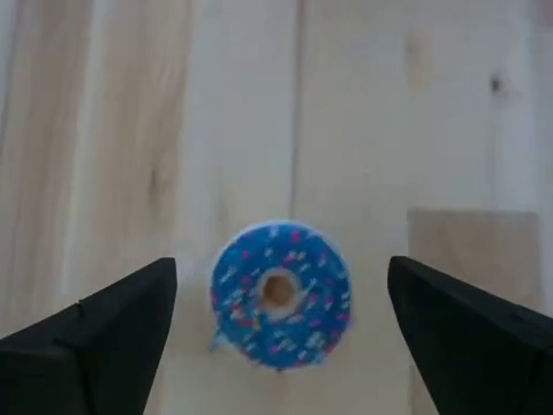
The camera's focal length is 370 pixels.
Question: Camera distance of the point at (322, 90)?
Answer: Approximately 5.8 inches.

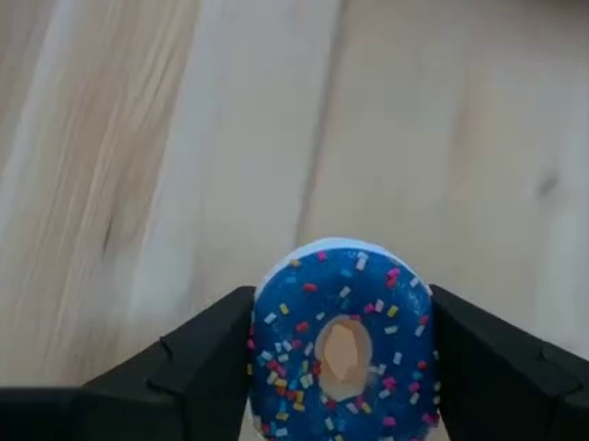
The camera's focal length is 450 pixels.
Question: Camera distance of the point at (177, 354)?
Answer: Approximately 2.7 inches.

